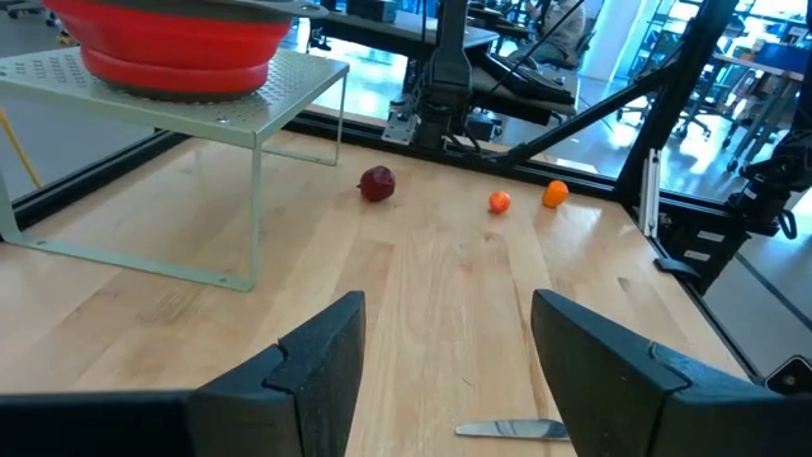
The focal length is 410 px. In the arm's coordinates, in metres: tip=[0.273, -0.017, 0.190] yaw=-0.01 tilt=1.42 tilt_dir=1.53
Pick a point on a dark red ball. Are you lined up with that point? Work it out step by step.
Dark red ball: pixel (378, 184)
Going straight down, the gripper lands: below the picture
Gap right in the picture ≈ -0.022 m
Gap up in the picture ≈ 0.415 m
Picture right, in the arm's axes = (cos(yaw), sin(yaw)) = (cos(-0.01), sin(-0.01)) = (1.000, -0.010)
Picture up, in the arm's axes = (-sin(yaw), cos(yaw)) = (0.010, 1.000)
Move = gap right × picture right + gap up × picture up = -0.022 × (1.000, -0.010) + 0.415 × (0.010, 1.000) = (-0.018, 0.415) m
New position = tip + move = (0.273, -0.017) + (-0.018, 0.415) = (0.255, 0.398) m
Length of the move = √((-0.018)² + 0.415²) = 0.415 m
Lined up (within 0.02 m)? 0.415 ≥ 0.02, so no
